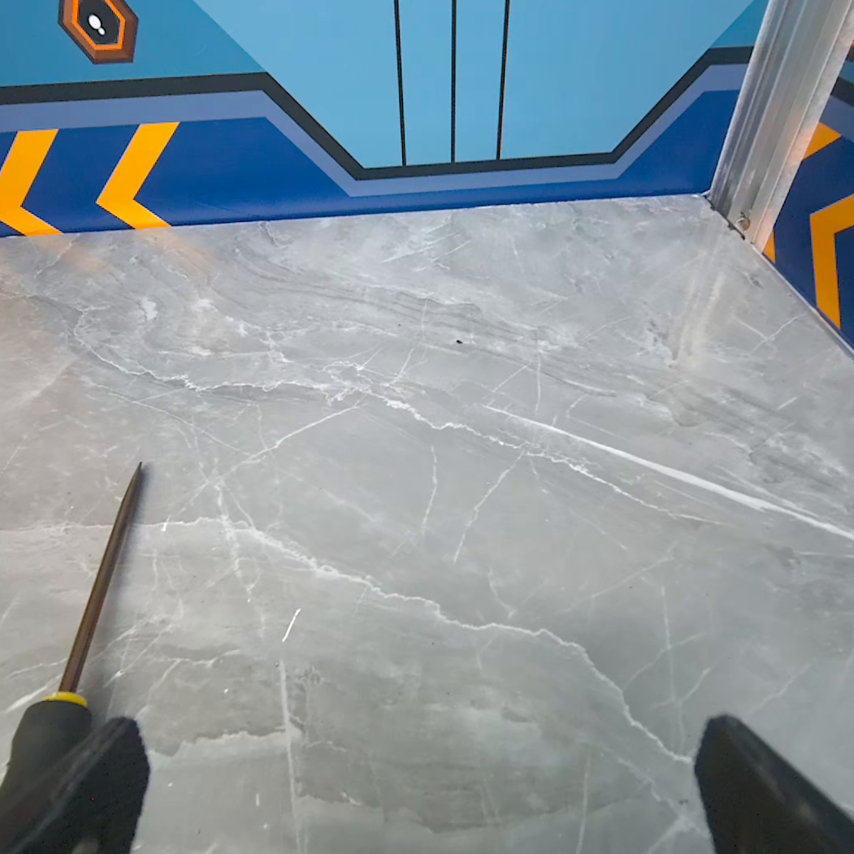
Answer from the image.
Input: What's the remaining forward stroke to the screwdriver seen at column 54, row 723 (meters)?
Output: around 0.046 m
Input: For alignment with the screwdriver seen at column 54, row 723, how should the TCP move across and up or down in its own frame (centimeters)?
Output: 10.7 cm to the left, 5.4 cm down
